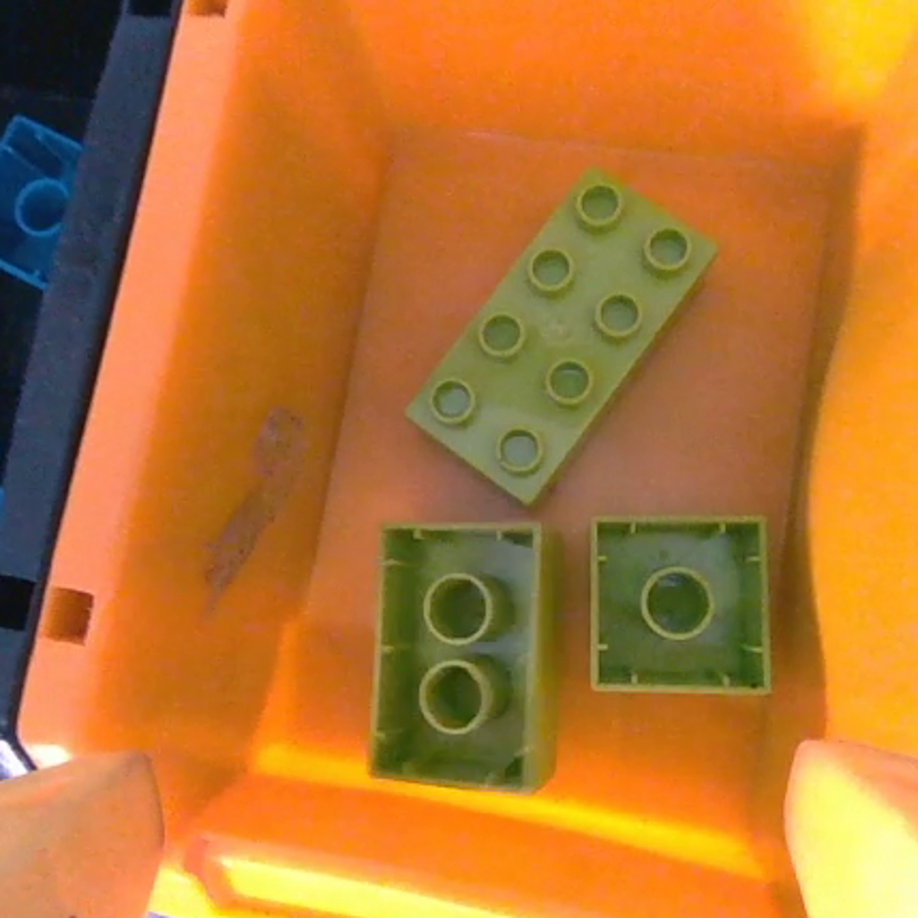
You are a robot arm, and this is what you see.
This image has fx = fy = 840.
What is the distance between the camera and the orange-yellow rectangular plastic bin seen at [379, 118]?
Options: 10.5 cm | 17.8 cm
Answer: 17.8 cm
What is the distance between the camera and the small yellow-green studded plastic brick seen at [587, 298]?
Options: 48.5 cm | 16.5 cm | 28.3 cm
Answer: 16.5 cm
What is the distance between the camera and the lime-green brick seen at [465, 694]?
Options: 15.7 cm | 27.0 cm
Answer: 15.7 cm
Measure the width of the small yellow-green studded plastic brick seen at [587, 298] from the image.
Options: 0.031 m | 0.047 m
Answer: 0.031 m
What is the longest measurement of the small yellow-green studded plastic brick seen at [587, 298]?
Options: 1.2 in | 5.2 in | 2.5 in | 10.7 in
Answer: 2.5 in
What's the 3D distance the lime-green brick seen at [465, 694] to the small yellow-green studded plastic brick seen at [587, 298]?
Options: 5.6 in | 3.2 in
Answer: 3.2 in
